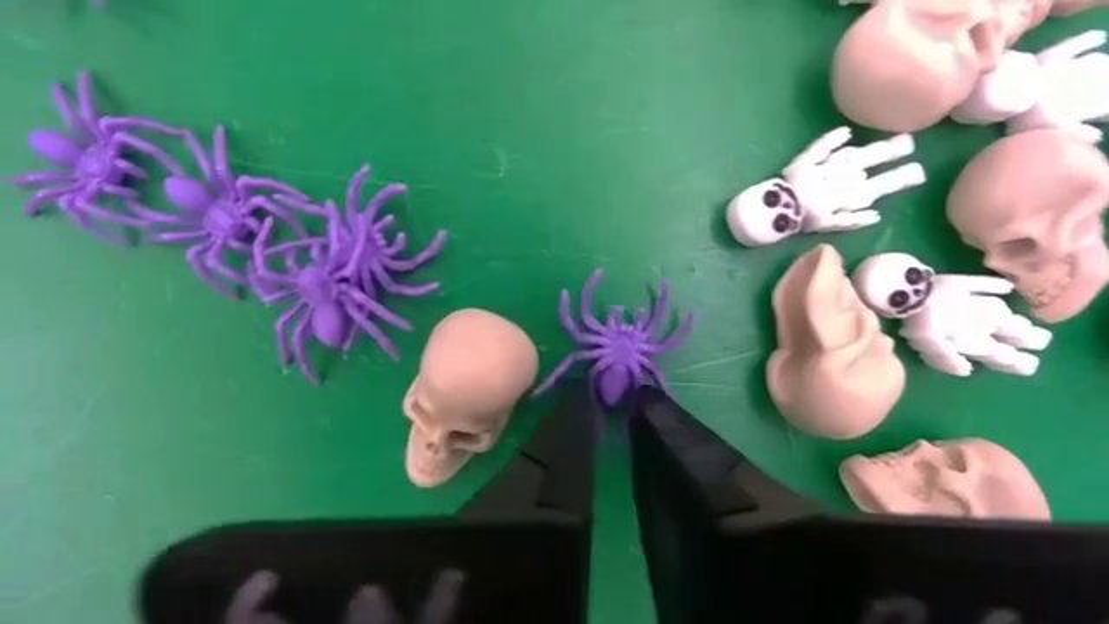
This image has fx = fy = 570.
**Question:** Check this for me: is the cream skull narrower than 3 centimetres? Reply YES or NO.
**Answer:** YES

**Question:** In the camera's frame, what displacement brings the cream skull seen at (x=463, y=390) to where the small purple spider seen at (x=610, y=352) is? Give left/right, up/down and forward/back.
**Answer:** Right 2.5 centimetres, up 0.5 centimetres and forward 1.7 centimetres

